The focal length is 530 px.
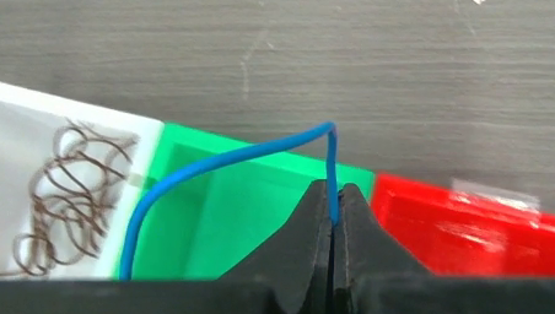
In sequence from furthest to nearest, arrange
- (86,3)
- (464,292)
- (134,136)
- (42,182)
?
(86,3) > (42,182) > (134,136) > (464,292)

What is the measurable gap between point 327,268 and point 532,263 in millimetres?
281

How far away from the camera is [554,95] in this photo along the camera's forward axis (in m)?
0.340

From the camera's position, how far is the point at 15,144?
357 millimetres

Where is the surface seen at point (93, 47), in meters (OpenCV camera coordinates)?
(-0.135, -0.083, 0.411)

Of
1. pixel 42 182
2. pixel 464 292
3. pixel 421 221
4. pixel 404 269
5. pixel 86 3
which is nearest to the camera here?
pixel 464 292

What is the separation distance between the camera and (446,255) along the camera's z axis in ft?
1.084

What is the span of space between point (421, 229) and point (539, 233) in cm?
8.9

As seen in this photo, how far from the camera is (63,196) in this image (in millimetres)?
381

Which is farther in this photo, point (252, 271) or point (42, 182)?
point (42, 182)

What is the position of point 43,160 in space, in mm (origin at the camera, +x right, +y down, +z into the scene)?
(-158, 1, 386)

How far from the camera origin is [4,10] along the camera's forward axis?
43.2cm

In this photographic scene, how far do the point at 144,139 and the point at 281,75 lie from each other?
4.68 inches

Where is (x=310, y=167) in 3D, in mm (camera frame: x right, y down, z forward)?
(18, 5, 284)

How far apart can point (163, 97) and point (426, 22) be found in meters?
0.196

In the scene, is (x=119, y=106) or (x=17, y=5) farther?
(x=17, y=5)

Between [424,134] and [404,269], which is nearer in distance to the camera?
[404,269]

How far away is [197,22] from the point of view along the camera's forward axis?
0.400m

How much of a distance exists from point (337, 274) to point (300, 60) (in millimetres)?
307

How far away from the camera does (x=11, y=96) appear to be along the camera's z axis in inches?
12.77

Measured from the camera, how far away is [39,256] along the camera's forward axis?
1.243ft

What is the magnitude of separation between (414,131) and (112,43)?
9.15 inches

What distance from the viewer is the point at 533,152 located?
0.335 metres
